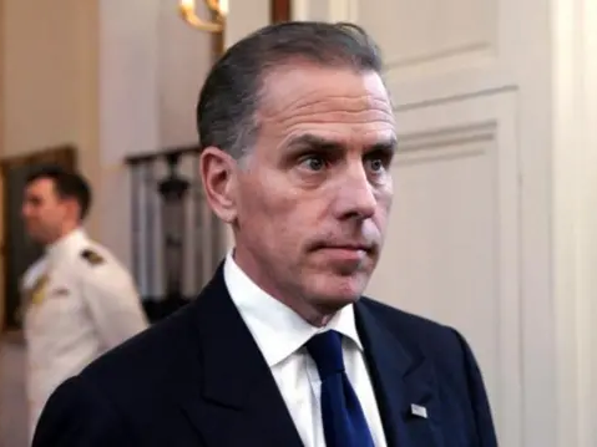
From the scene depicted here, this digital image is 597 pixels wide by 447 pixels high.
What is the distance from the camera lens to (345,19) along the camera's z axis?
254 centimetres

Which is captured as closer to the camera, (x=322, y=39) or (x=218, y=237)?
(x=322, y=39)

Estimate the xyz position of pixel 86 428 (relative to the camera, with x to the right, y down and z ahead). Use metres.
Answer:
(-0.22, 0.21, 1.23)

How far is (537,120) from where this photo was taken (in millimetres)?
2098

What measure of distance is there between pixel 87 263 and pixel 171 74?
183cm

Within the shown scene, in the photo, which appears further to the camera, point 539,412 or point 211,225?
point 211,225

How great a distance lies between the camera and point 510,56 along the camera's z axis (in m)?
2.16

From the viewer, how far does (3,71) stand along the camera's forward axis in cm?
680

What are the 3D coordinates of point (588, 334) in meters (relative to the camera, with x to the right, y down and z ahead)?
(0.50, 0.19, 2.07)

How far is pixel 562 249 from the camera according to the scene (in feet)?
6.77

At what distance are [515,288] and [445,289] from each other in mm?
191

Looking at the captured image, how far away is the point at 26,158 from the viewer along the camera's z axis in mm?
6464

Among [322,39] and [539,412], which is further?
[539,412]

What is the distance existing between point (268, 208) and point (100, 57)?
4847 mm

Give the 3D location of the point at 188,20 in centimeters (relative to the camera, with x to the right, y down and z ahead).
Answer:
(-38, -70, 414)

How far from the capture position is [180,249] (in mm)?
5294

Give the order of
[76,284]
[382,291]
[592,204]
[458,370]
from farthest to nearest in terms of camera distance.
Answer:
[76,284] > [382,291] > [592,204] > [458,370]

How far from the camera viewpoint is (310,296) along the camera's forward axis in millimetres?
1249

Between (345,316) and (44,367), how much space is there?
8.64 feet

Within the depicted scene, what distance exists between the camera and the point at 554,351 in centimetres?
207

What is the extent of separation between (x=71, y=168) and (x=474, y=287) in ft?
13.4

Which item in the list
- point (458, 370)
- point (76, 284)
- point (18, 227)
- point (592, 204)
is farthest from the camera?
point (18, 227)

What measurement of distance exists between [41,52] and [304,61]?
17.7ft
